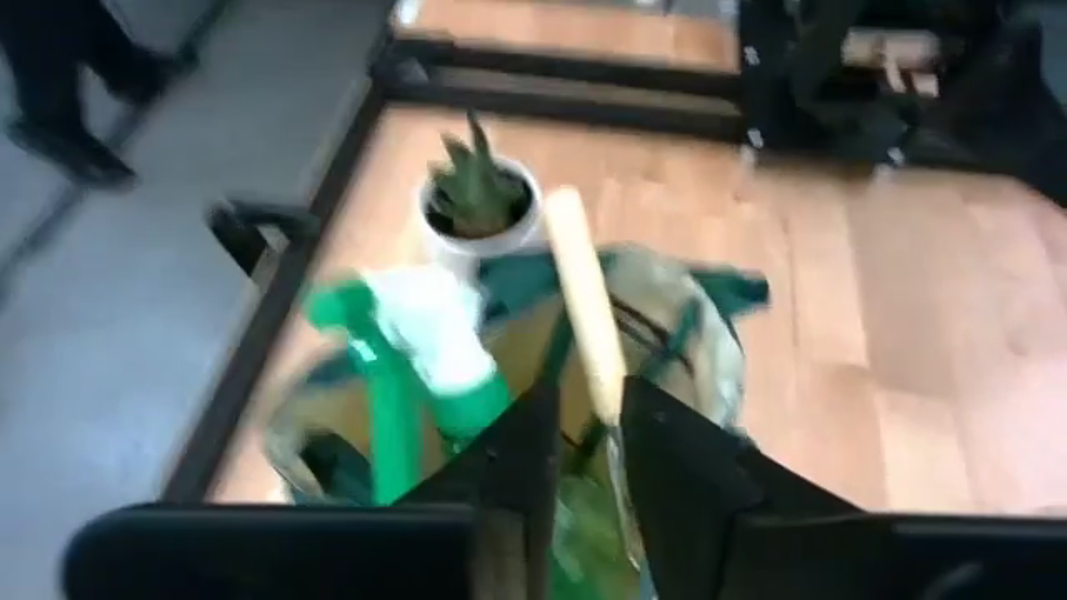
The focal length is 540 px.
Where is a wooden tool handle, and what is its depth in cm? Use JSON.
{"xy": [584, 285], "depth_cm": 20.2}
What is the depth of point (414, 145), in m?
0.432
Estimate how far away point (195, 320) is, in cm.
125.5
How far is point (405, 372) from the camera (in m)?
0.163
